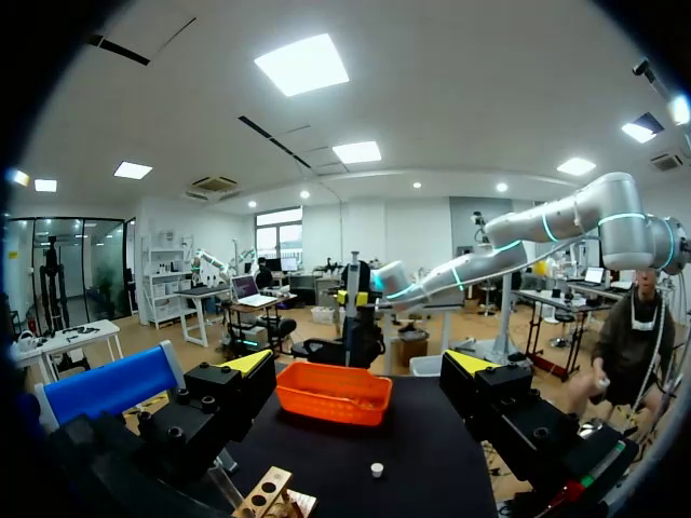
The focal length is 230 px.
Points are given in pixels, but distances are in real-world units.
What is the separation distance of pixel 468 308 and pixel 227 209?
20.051 feet

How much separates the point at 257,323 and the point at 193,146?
2.489 m

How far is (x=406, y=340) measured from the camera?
87.14 inches

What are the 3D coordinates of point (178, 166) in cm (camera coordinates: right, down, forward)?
(-260.3, -151.1, 233.0)

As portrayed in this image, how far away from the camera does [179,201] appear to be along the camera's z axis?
370.1 cm

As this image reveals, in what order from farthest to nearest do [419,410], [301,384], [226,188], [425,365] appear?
[226,188] > [425,365] > [301,384] > [419,410]

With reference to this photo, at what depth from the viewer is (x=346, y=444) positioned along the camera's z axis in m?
0.392

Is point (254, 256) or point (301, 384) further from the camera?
point (254, 256)

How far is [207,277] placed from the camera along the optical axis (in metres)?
3.080

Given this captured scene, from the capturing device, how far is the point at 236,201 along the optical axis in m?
4.462

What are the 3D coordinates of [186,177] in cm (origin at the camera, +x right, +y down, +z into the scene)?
(-281.2, -152.7, 276.9)

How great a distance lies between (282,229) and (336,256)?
1718mm

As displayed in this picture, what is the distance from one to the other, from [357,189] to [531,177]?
11.552 feet

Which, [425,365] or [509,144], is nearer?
[425,365]

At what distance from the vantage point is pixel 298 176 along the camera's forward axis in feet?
12.426

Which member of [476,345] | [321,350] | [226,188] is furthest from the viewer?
[226,188]

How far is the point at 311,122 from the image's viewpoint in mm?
2085

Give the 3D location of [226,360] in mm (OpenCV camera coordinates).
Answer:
(-1529, 1065, 2216)

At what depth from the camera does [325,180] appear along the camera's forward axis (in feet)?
12.581

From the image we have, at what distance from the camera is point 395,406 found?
0.530m

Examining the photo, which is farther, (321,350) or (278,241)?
(278,241)

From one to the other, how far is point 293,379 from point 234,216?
614.9cm

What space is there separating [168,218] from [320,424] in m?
5.037
